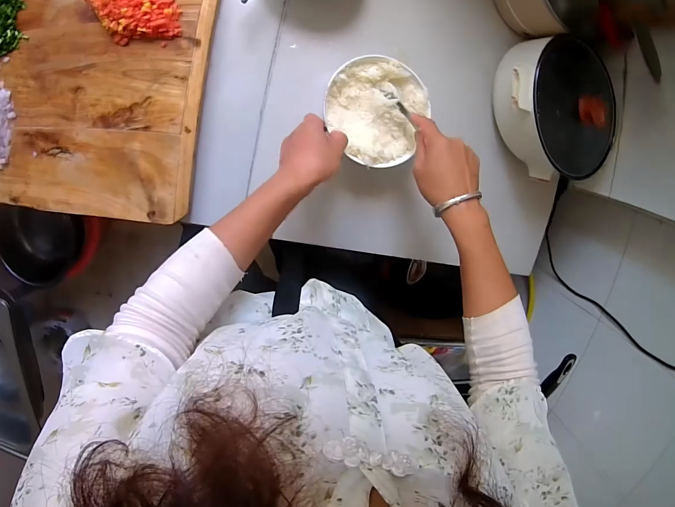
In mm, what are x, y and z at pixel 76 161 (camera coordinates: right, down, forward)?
(-365, -129, 401)

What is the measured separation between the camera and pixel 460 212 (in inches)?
14.56

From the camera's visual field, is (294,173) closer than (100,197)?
Yes

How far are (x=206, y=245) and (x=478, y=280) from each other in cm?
27.5

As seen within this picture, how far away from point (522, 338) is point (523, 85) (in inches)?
13.41

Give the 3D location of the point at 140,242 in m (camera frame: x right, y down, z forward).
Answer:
(-0.715, -0.036, 1.180)

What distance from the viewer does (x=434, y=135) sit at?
38.0 cm

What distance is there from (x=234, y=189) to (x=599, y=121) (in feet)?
1.905

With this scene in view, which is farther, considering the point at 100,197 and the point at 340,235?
the point at 340,235

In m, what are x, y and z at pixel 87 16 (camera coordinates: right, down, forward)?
(-0.333, -0.329, 0.326)

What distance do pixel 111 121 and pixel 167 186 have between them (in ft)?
0.411

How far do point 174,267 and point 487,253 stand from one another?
0.315m

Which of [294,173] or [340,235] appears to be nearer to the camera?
[294,173]

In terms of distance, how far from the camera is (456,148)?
377 mm

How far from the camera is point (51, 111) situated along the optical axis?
1.188ft

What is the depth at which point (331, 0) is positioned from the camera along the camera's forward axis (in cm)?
43.4

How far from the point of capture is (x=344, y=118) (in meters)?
0.445

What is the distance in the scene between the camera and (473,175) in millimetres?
381

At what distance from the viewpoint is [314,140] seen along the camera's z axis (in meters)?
0.381

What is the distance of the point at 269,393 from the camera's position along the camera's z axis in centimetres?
21.0

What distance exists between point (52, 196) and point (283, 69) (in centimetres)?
39.2
